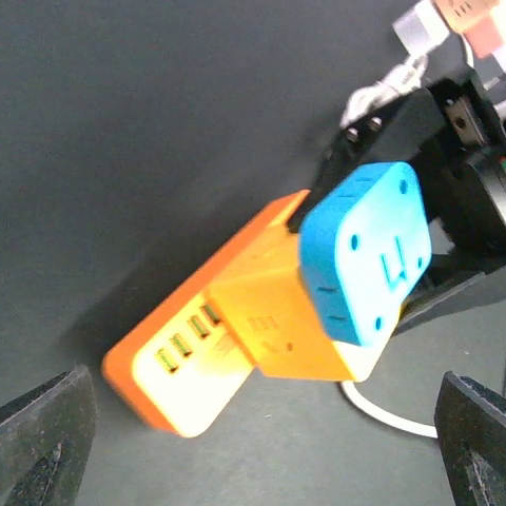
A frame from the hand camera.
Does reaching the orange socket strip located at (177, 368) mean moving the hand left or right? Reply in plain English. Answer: In this image, the orange socket strip located at (177, 368) sits on the gripper's left.
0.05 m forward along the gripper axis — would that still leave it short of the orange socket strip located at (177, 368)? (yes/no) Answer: Yes.
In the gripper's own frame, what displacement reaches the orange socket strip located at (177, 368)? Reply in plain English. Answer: The fingertips will meet the orange socket strip located at (177, 368) after a gripper-frame move of 0.038 m left, 0.048 m down and 0.065 m forward.
